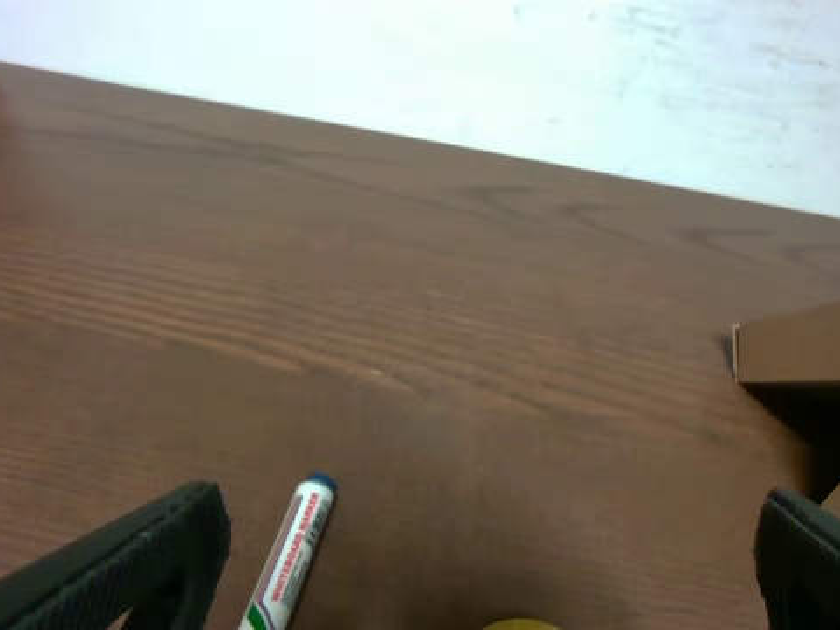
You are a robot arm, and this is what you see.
<question>I need to know whether the white marker is less than 30 cm from the hand's fingertips.
(A) No
(B) Yes</question>
<answer>(B)</answer>
